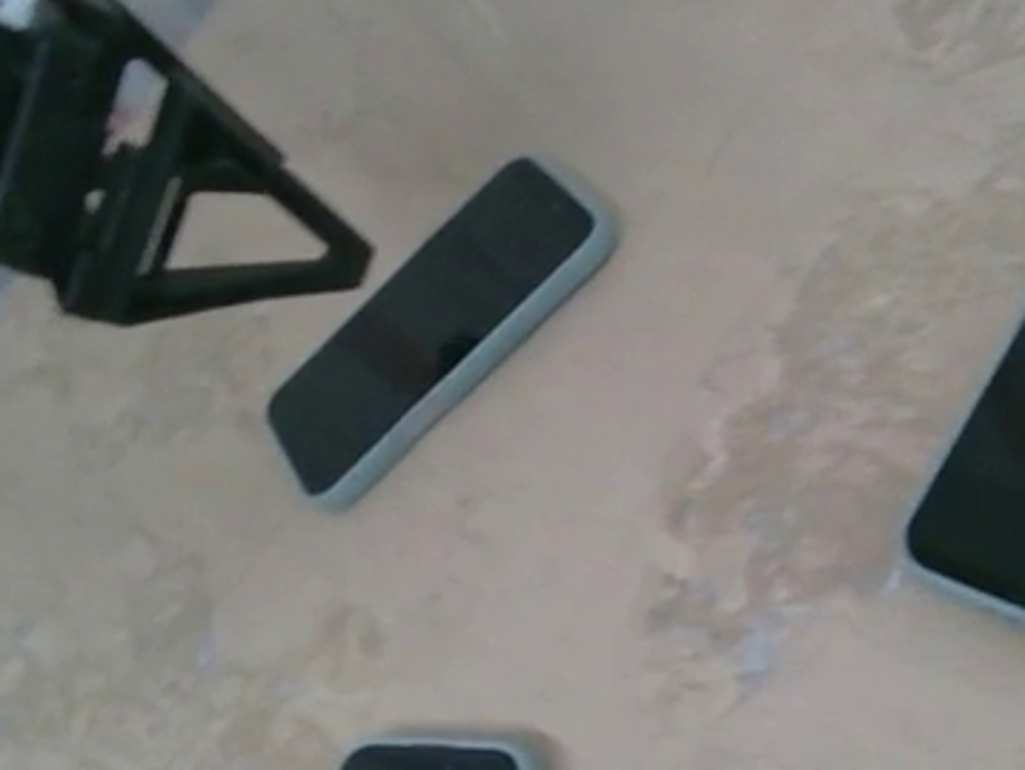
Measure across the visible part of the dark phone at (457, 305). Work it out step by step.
Physical size ≈ 14.7 cm
Edge pixels: (293, 463), (578, 190)
Size in the image = √((578 - 293)² + (463 - 190)²) = 395 px
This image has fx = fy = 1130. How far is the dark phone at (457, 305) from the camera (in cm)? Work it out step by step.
Depth = focal length · physical size / size in the image = 1130 · 14.7 / 395 = 42.1 cm
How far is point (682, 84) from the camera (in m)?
0.43
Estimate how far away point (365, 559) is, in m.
0.40
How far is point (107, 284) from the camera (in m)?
0.30
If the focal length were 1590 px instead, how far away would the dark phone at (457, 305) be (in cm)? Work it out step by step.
Depth = focal length · physical size / size in the image = 1590 · 14.7 / 395 = 59.2 cm
